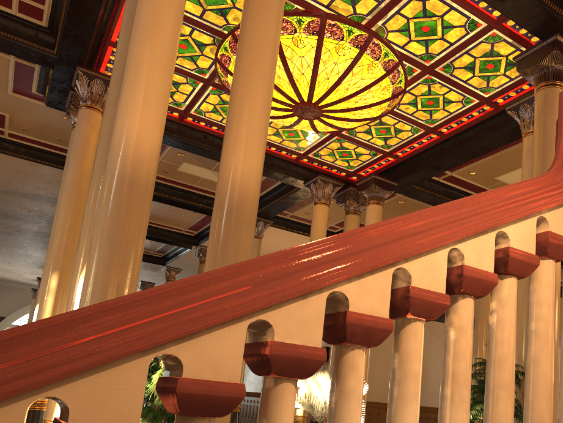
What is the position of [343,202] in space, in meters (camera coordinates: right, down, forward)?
(1.38, -0.20, 11.93)

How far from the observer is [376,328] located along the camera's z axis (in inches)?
34.1

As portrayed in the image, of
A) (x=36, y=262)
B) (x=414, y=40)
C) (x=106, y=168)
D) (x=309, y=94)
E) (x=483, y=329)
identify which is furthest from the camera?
(x=36, y=262)

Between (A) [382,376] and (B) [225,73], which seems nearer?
(B) [225,73]

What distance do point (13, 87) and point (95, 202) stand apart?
692cm

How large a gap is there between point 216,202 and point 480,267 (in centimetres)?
342

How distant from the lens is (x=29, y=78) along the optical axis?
10046mm

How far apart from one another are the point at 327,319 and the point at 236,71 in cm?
406

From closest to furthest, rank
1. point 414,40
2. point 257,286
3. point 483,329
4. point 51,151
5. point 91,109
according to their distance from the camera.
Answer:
point 257,286
point 414,40
point 91,109
point 483,329
point 51,151

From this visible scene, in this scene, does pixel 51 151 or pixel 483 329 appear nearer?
pixel 483 329

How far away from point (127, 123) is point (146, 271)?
21716 millimetres

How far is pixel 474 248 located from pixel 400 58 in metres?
7.34

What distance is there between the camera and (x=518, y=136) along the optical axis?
899cm

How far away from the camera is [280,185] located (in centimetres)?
1303

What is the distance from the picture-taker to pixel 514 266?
1078 mm

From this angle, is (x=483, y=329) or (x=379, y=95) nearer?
(x=379, y=95)

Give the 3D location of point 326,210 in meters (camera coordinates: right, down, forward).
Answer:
(0.96, 0.00, 11.49)

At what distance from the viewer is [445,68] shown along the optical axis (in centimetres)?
809

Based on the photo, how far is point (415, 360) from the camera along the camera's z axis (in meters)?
0.92

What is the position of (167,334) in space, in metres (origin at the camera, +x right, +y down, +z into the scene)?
(-0.15, 0.16, 0.71)

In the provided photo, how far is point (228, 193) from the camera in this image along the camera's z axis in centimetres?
428

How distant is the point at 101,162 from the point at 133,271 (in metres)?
1.36

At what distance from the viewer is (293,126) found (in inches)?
364
